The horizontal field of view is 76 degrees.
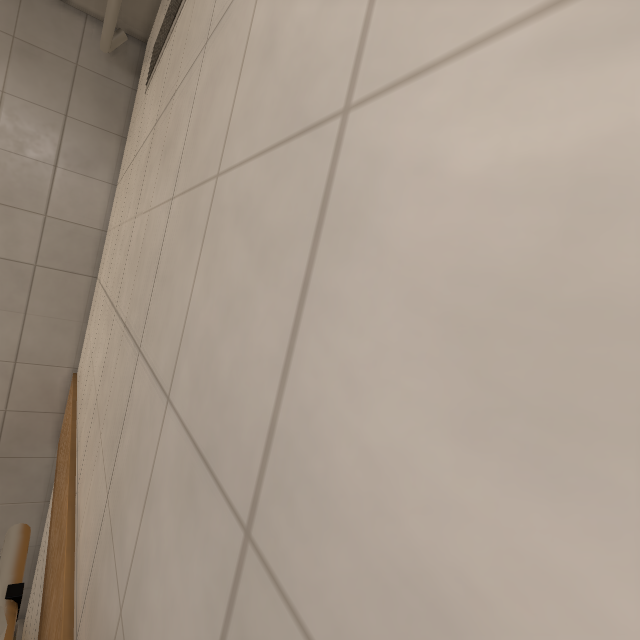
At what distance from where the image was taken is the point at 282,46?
270 millimetres

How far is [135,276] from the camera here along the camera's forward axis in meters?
0.695

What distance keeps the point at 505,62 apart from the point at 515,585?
5.14 inches

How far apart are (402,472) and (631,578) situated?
56 millimetres

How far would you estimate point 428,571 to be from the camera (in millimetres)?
105

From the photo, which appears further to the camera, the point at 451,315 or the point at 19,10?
the point at 19,10

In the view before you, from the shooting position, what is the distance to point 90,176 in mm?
1670

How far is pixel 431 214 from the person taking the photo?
0.126m

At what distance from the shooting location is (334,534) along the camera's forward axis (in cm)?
13.8

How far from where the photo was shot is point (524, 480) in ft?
0.290

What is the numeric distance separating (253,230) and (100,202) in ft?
5.727

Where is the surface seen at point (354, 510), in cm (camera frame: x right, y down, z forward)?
(1.1, 6.2, 13.2)

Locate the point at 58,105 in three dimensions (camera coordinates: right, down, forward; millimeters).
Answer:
(-1015, -832, 1582)

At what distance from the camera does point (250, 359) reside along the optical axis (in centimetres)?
22.4

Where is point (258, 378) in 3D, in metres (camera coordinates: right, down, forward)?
(-0.032, 0.030, 0.211)

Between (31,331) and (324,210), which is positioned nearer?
(324,210)

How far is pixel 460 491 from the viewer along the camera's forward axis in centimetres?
10.1

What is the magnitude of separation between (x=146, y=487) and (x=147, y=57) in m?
1.664

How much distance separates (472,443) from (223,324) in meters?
0.201

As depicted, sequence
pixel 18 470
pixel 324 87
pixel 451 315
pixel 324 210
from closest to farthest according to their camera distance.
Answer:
1. pixel 451 315
2. pixel 324 210
3. pixel 324 87
4. pixel 18 470

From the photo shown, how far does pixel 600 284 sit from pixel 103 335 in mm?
1102

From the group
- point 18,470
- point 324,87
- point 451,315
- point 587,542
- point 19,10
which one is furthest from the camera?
point 18,470

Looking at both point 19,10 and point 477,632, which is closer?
point 477,632
